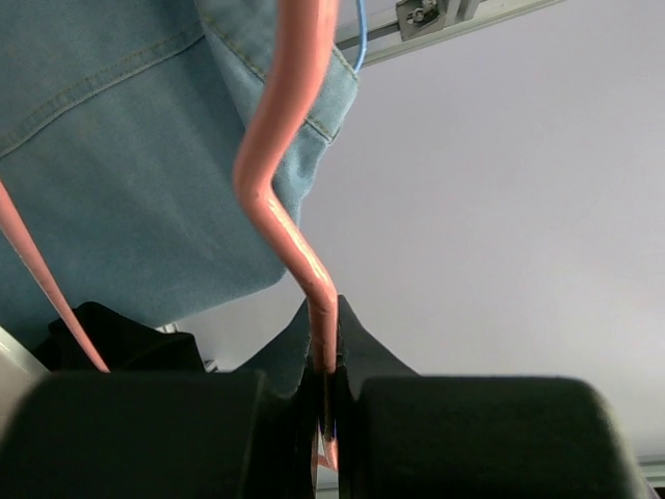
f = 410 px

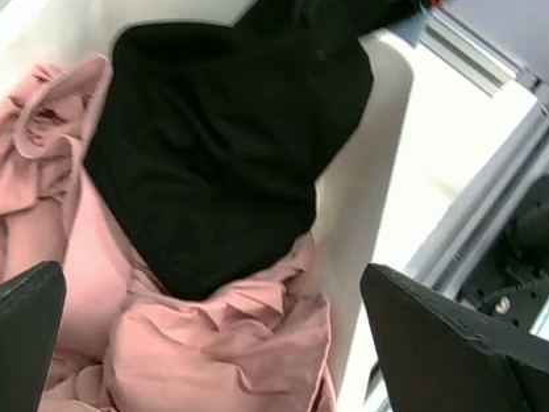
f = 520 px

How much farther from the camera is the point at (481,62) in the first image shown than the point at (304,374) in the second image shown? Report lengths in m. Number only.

0.210

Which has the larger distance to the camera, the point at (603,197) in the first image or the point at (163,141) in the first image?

point at (603,197) in the first image

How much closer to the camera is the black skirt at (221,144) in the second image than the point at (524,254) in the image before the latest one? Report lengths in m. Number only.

0.229

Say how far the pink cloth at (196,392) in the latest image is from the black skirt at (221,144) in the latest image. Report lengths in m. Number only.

0.155

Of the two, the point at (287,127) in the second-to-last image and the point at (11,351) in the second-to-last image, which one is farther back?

point at (11,351) in the second-to-last image

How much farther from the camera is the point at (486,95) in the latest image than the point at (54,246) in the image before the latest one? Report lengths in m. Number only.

0.348

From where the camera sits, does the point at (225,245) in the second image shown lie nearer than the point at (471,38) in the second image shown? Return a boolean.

True

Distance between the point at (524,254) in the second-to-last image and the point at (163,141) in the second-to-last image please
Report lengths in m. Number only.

0.487

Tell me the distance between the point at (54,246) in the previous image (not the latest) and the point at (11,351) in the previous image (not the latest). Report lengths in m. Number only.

0.103

